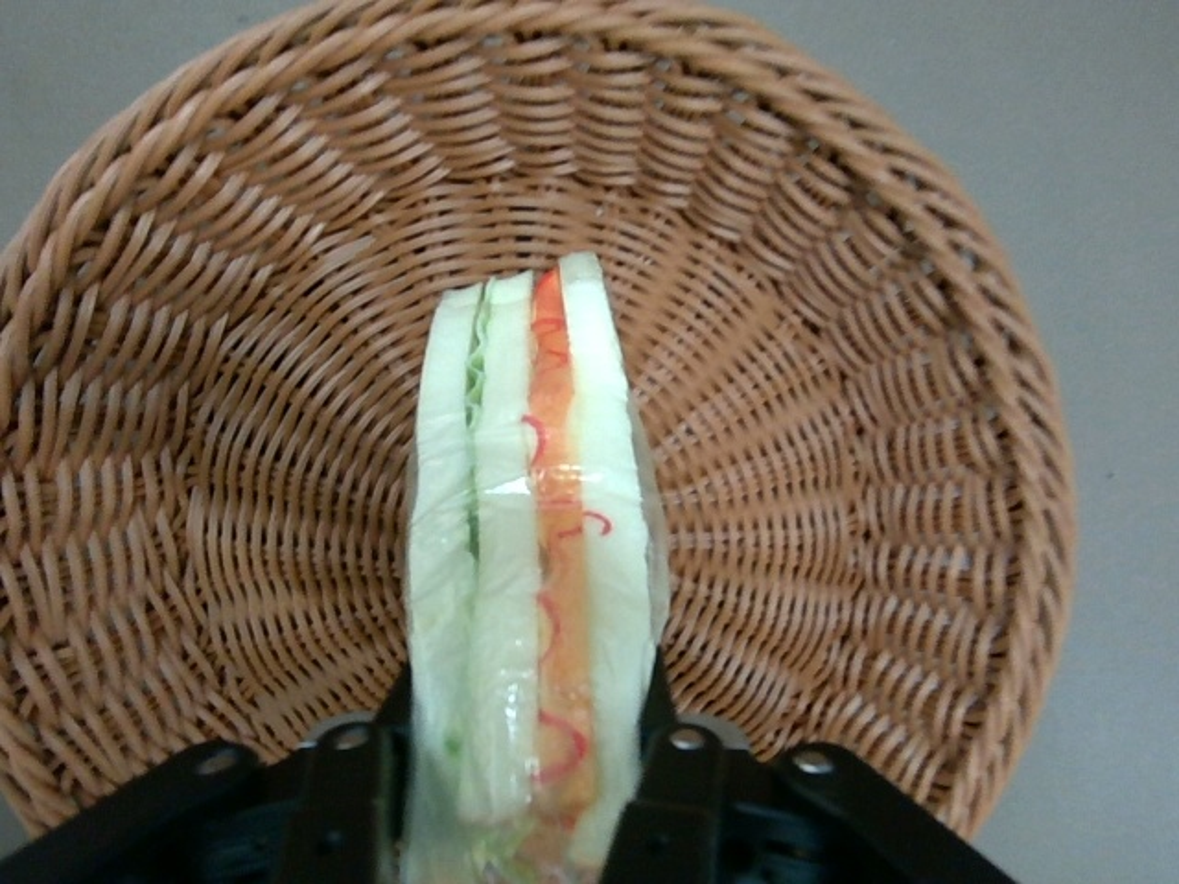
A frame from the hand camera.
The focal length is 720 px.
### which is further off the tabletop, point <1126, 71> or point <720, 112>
point <720, 112>

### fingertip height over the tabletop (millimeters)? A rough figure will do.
approx. 81 millimetres

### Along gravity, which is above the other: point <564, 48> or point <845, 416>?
point <564, 48>

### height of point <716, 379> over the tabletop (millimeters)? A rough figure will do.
approx. 18 millimetres

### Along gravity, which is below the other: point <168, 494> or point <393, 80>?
point <168, 494>

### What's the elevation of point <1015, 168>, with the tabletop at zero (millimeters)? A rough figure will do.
approx. 0 millimetres

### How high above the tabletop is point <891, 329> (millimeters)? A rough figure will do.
approx. 37 millimetres

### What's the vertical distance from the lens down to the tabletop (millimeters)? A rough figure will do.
approx. 237 millimetres

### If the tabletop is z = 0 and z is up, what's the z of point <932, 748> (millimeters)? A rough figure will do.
approx. 51 millimetres

